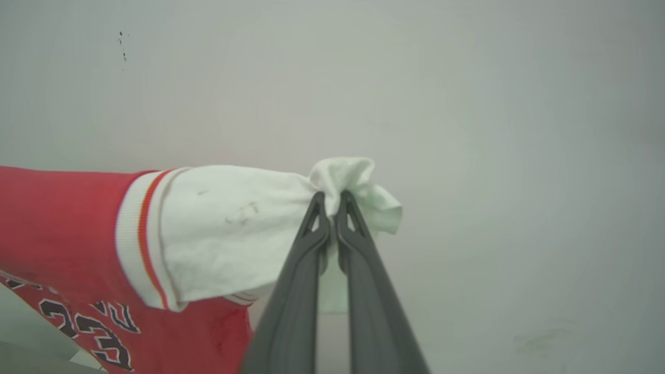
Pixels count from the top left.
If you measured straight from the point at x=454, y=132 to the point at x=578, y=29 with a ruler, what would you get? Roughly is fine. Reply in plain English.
The actual distance between the point at x=454, y=132 and the point at x=578, y=29 is close to 163mm.
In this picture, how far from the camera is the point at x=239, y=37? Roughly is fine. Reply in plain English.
The point at x=239, y=37 appears at a camera distance of 295mm.
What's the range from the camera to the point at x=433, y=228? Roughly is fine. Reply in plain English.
From the lens, the point at x=433, y=228 is about 366mm away.
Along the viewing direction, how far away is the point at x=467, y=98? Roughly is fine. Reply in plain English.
From the lens, the point at x=467, y=98 is about 306mm away.
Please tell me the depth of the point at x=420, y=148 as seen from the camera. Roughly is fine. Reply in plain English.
The scene depth at the point at x=420, y=148 is 331mm.
